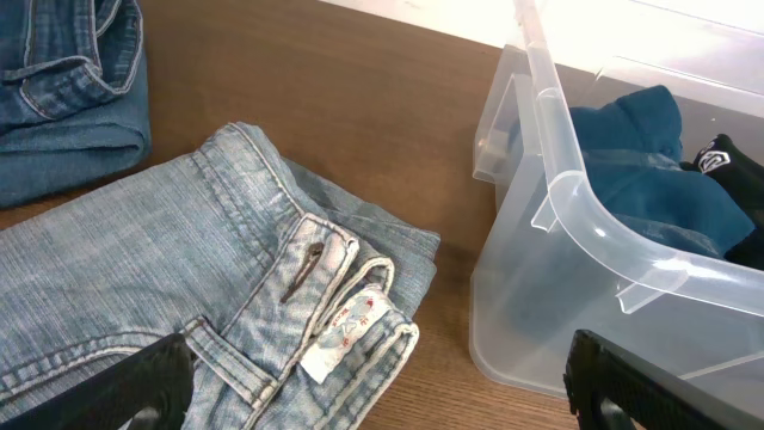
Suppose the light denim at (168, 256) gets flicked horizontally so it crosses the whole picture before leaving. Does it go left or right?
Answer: Right.
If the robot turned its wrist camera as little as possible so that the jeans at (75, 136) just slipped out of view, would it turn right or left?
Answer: Right.
